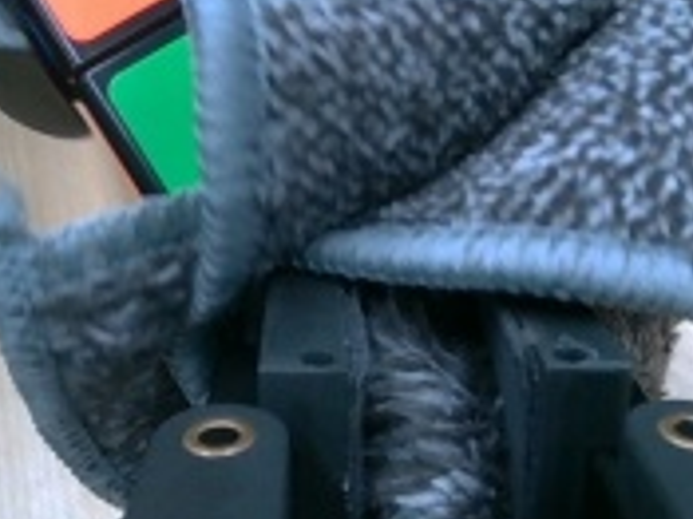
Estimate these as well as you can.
Judging by eye, the stitched hem located at x=516, y=259 is 3.2 inches from the camera.
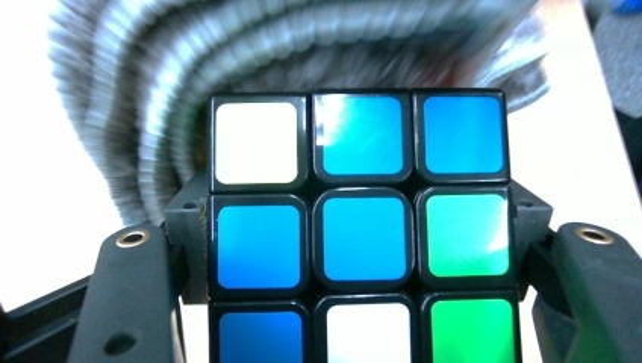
Judging by eye, the colour-tiled puzzle cube located at x=364, y=244 is 2.8 inches from the camera.
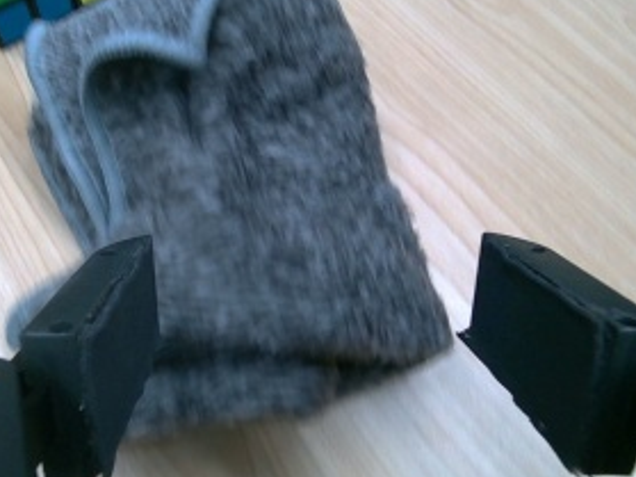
Judging by eye, the surface at x=169, y=455 is 5.5 inches from the camera.
